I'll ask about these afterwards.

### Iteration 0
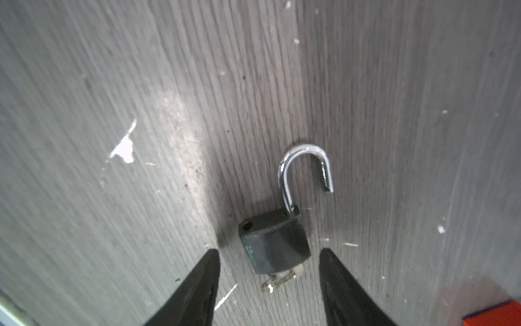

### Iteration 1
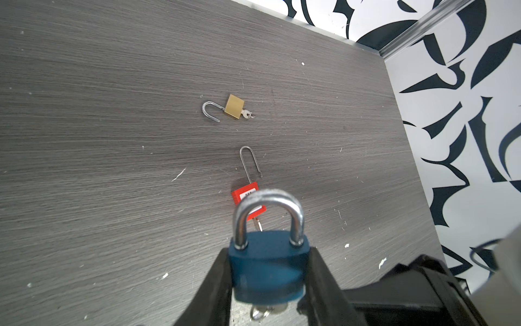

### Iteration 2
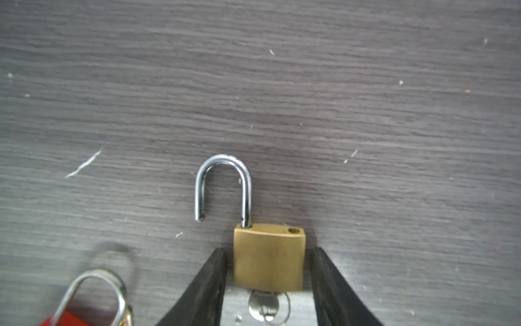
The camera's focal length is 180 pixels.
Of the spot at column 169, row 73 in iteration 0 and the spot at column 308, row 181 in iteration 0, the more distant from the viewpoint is the spot at column 308, row 181 in iteration 0.
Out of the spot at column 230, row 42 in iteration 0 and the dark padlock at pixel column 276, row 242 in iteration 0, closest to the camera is the spot at column 230, row 42 in iteration 0.
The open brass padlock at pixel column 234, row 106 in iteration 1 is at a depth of 31.3 cm.
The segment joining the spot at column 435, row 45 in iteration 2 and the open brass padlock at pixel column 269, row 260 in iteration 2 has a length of 12.9 cm.
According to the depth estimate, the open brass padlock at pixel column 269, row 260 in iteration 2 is 8.8 cm from the camera.
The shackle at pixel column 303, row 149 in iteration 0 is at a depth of 8.5 cm.
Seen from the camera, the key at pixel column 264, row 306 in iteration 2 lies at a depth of 9.9 cm.
